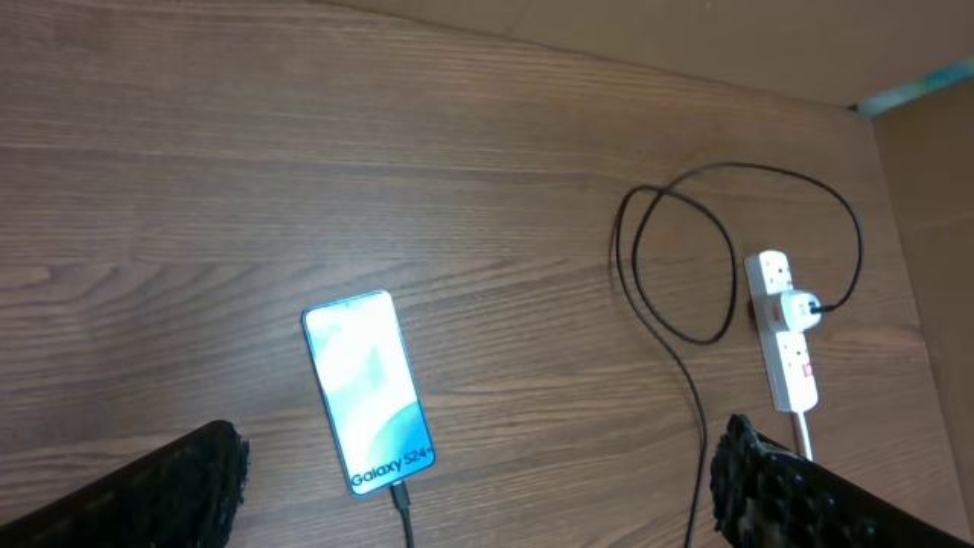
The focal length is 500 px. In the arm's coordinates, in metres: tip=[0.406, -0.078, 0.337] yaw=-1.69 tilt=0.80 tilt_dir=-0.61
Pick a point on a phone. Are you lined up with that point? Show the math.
Phone: at (356, 343)
Going straight down, the gripper lands at: (298, 402)
Offset right in the image ≈ 0.041 m
Offset up in the image ≈ 0.049 m
Image right, in the arm's axes = (cos(yaw), sin(yaw)) = (cos(-1.69), sin(-1.69)) = (-0.119, -0.993)
Image up, in the arm's axes = (-sin(yaw), cos(yaw)) = (0.993, -0.119)
Move = offset right * image right + offset up * image up = 0.041 * (-0.119, -0.993) + 0.049 * (0.993, -0.119) = (0.044, -0.047) m
New position = tip + move = (0.406, -0.078) + (0.044, -0.047) = (0.450, -0.125) m
Length of the move = sqrt(0.044^2 + (-0.047)^2) = 0.064 m
Lined up (within 0.02 m)? 0.064 >= 0.02, so no
